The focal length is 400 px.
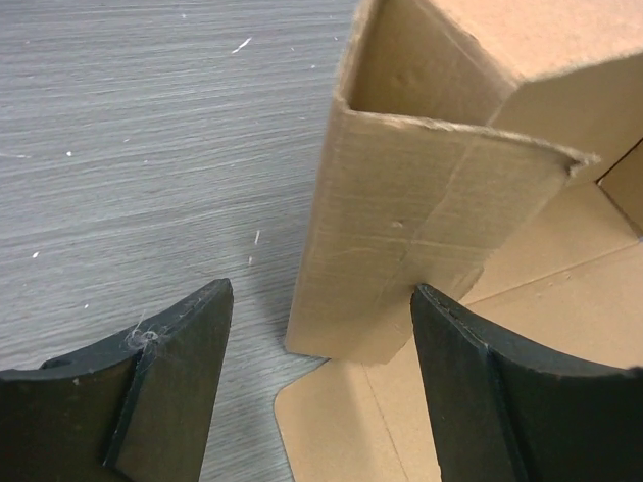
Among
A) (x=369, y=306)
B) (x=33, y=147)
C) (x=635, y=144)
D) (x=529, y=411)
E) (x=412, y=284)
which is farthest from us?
(x=635, y=144)

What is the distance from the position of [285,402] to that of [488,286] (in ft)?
0.522

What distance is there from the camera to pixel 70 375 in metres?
0.063

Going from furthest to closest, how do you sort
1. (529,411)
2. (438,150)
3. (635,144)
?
(635,144) > (438,150) > (529,411)

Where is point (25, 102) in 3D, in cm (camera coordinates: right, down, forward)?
(-20.6, -9.6, 27.6)

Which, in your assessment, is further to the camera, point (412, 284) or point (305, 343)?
point (305, 343)

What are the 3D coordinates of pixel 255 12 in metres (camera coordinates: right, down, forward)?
(-0.058, -0.200, 0.349)

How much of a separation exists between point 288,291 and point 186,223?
0.080 metres

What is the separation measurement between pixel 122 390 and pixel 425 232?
3.36 inches

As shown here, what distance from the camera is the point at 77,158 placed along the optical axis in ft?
0.873

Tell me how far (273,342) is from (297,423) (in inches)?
1.86

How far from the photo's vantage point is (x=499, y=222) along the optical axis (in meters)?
0.110

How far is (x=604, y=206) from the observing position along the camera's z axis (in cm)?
32.6

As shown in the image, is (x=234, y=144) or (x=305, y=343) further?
(x=234, y=144)

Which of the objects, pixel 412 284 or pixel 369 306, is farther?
pixel 369 306

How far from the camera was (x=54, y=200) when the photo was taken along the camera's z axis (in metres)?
0.252

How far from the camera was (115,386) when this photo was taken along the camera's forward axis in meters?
0.069

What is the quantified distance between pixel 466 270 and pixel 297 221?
157mm

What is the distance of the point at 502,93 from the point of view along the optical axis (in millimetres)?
89

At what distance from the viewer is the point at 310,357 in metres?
0.240

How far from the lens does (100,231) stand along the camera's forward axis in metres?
0.249

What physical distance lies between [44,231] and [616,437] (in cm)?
28.5

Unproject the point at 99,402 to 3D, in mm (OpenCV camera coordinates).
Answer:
(-36, 26, 64)
